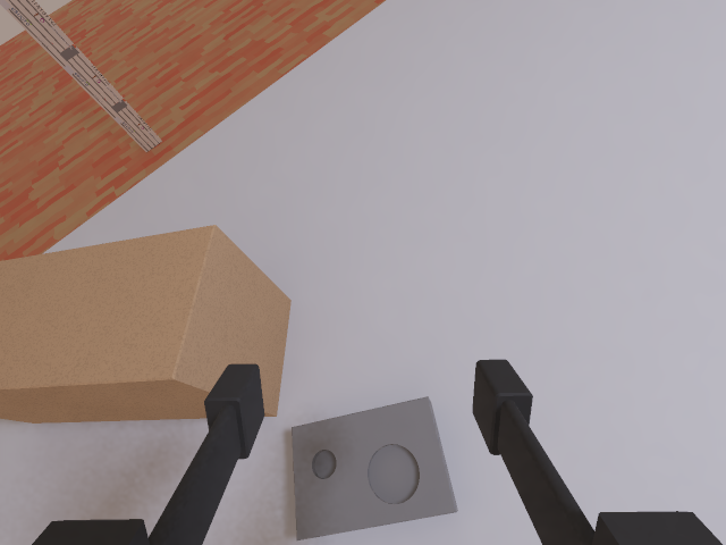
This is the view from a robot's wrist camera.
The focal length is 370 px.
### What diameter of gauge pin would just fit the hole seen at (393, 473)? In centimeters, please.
3

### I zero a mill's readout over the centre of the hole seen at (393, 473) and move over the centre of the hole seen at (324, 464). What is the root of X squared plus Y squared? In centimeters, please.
4

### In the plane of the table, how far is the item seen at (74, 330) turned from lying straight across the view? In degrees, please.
1

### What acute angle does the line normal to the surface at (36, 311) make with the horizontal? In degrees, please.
90

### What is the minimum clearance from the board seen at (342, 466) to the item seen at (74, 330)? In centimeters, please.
2

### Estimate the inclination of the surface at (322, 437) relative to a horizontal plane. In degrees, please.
0

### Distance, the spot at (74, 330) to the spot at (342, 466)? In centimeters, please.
16

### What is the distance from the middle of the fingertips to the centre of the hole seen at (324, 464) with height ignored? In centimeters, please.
6

